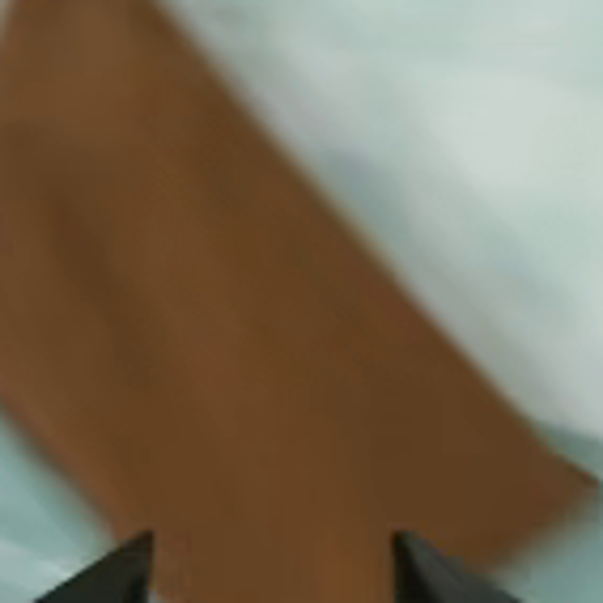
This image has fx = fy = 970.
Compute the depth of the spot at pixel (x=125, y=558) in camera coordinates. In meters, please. 0.174 m
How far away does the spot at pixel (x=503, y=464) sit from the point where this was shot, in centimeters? 36.6 cm
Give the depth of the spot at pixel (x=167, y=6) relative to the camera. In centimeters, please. 42.4 cm
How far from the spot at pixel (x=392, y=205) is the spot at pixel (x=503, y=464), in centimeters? 10.8 cm
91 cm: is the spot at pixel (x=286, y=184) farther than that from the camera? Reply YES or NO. NO
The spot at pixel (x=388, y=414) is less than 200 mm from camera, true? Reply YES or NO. NO
